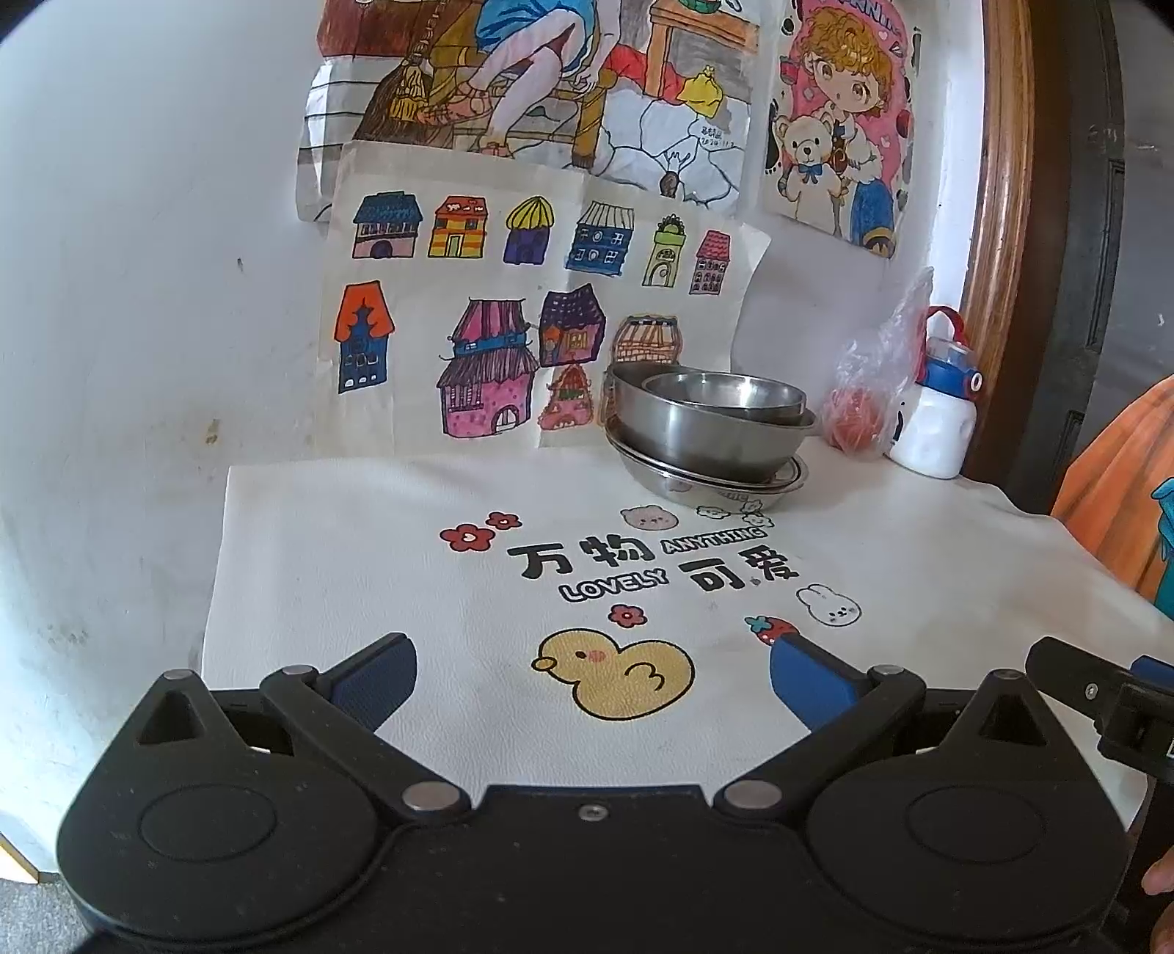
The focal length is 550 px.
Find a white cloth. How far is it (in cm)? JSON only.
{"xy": [331, 558], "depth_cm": 28.0}
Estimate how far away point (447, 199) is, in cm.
34.1
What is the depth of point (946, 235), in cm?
57.1
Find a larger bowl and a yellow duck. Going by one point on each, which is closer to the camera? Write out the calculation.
Larger bowl: at (705, 434), depth ≈ 36.0 cm
Yellow duck: at (615, 674), depth ≈ 23.7 cm
Depths: 23.7 < 36.0
Answer: yellow duck
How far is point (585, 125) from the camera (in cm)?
35.5
